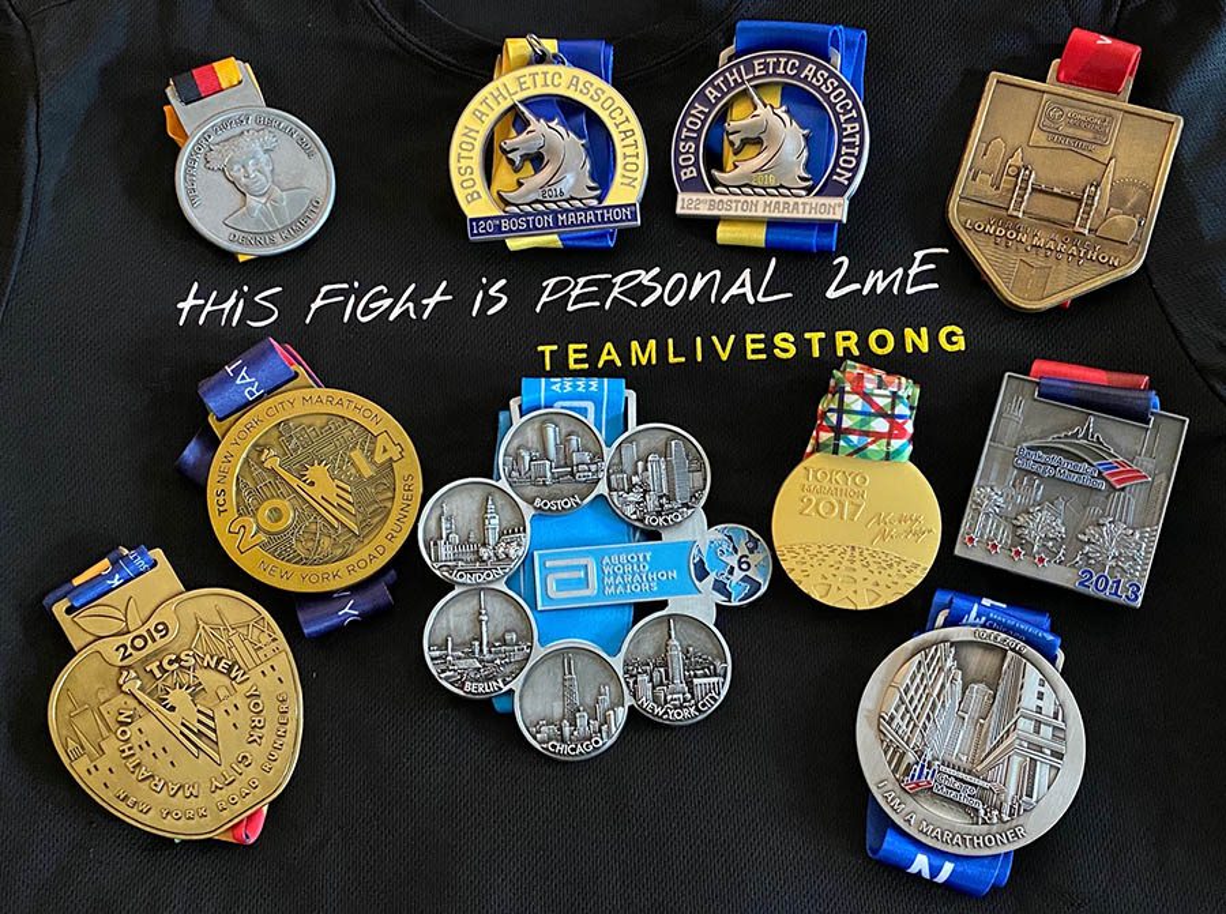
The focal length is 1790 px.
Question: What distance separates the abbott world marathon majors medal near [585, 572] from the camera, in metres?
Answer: 0.620 m

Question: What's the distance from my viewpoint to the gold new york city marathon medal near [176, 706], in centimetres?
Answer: 61.2 cm

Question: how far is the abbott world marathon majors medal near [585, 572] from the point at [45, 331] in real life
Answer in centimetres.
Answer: 21.4 cm

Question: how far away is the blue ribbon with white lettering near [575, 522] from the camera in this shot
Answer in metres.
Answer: 0.625 m

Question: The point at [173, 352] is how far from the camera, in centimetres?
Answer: 64.5 cm

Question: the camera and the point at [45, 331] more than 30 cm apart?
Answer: Yep

